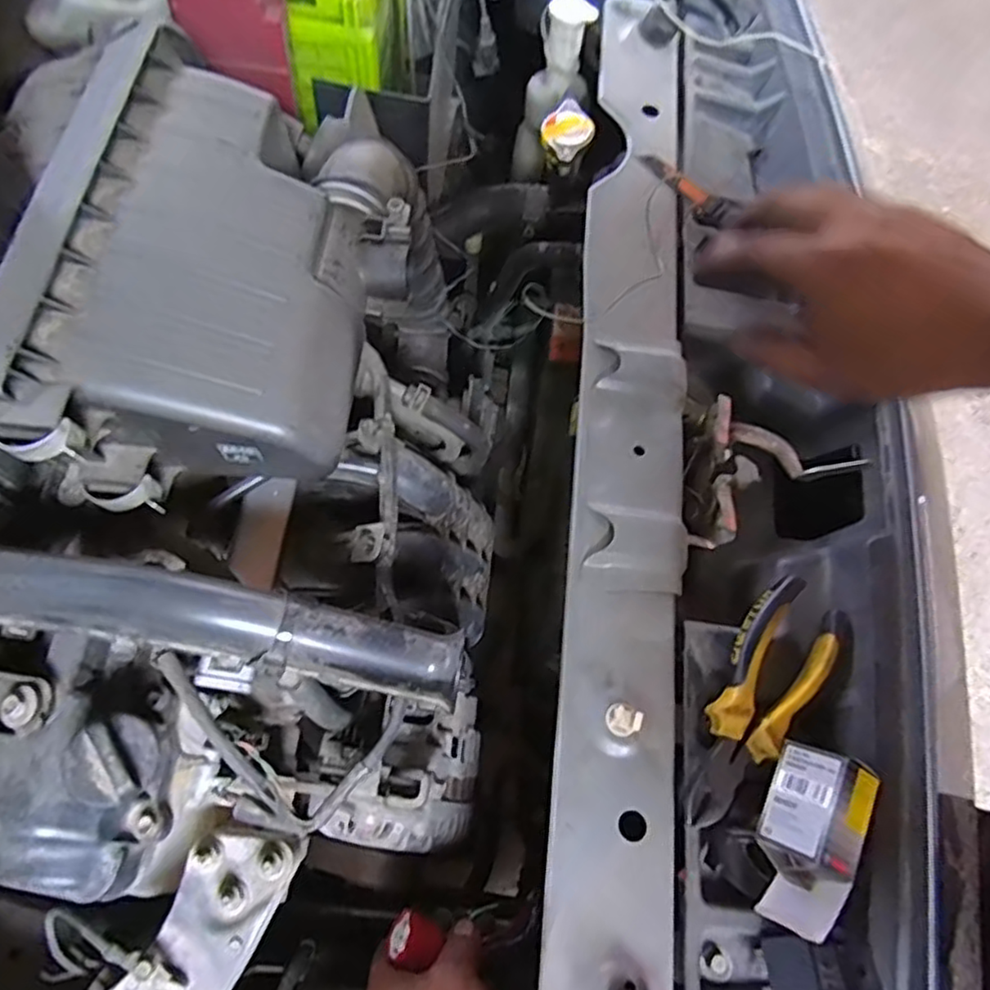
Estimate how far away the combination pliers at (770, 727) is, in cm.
37.8
